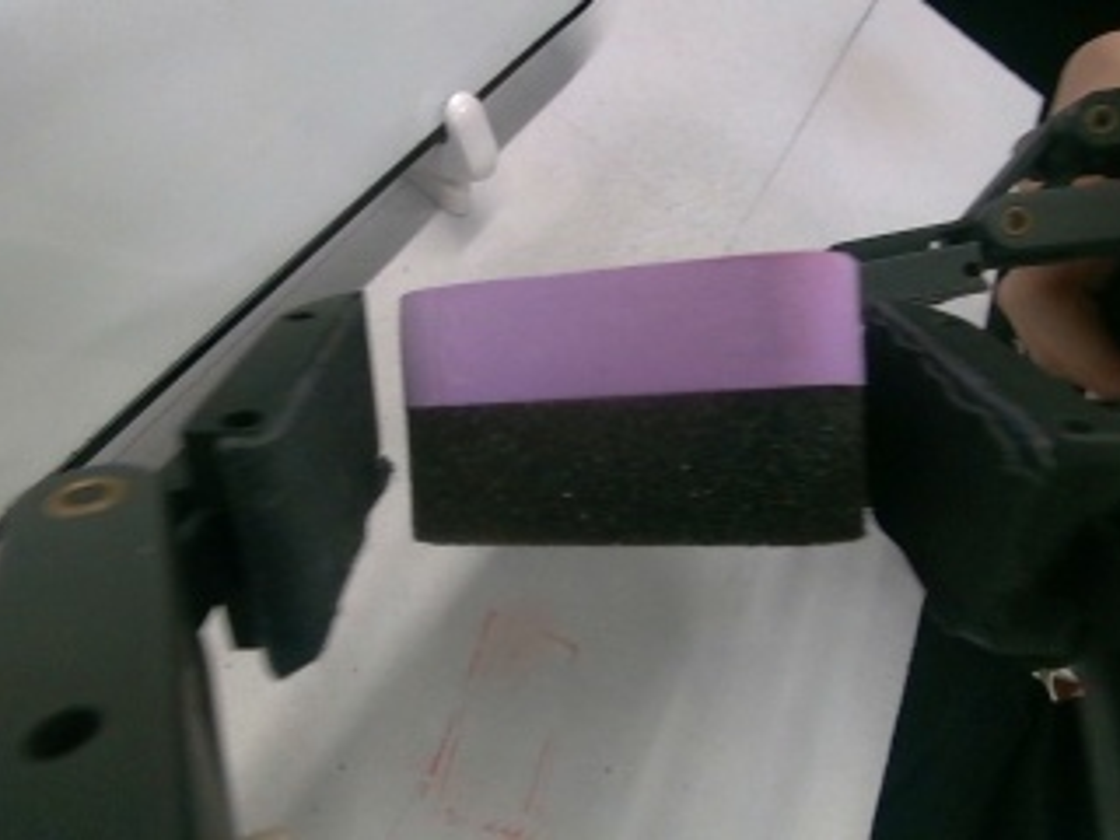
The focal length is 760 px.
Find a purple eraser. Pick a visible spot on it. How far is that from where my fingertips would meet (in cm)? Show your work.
Where the fingertips would meet: at (600, 387), depth ~ 10.8 cm
Purple eraser: at (733, 323), depth ~ 8.8 cm
Forward = object depth - fingertip depth = 8.8 - 10.8 = -2.0 cm
Right of the fingertips ~ 1.4 cm
Down from the fingertips ~ -0.7 cm
Straight-line distance = sqrt(forward**2 + right**2 + down**2) = sqrt((-2.0)**2 + 1.4**2 + (-0.7)**2) = 2.5 cm
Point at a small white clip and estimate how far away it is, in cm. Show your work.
Pixel: (456, 166)
Edge pixels: (443, 144), (492, 171)
Span in pixels = sqrt((492 - 443)**2 + (171 - 144)**2) = 56 px
True span ~ 1.4 cm
Distance = focal length * true span / span in pixels = 760 * 1.4 / 56 = 19.0 cm
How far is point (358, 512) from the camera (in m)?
0.102
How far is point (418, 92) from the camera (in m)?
0.185
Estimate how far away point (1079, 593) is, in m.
0.076
